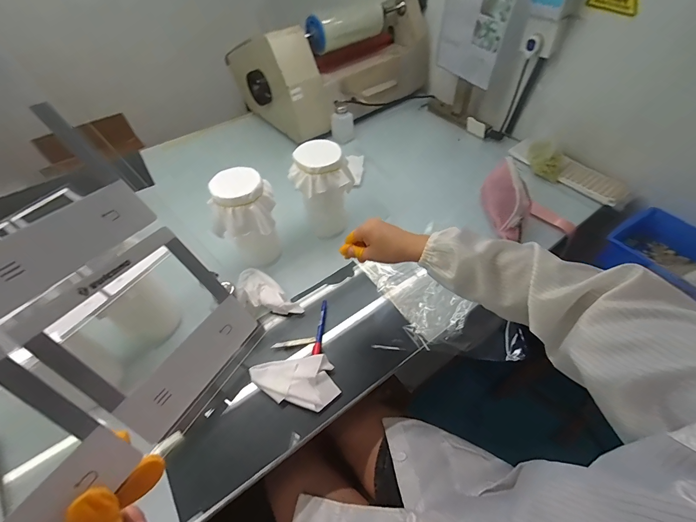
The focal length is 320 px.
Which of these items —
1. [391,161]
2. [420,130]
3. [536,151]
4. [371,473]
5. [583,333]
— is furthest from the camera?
[391,161]

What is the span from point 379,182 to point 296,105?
585 mm

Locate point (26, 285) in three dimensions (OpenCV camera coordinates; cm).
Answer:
(-14.8, 1.1, 14.9)

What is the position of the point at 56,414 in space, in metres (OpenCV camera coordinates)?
(-0.131, 0.069, 0.145)

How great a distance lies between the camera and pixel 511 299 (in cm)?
42.4

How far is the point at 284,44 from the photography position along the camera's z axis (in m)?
0.83

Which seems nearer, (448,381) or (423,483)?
(423,483)

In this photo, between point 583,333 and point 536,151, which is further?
point 536,151

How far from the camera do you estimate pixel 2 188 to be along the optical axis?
4.816 feet

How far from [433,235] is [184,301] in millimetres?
527

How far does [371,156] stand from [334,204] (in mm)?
765

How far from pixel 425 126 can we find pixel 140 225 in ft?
3.71

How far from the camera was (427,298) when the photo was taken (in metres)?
0.67

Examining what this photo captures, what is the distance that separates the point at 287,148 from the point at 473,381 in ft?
3.00

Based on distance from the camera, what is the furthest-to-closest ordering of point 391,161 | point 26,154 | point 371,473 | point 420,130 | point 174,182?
point 26,154, point 391,161, point 420,130, point 174,182, point 371,473

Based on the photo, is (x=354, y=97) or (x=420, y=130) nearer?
(x=354, y=97)

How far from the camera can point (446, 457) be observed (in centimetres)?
52.5

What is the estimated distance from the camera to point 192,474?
730 millimetres

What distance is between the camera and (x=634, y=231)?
79.2 cm

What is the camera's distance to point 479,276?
424mm

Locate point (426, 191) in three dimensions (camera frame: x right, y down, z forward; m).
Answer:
(0.332, -0.291, 1.355)

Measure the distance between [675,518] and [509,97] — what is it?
0.93 m

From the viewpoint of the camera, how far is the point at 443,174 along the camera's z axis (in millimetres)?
1246
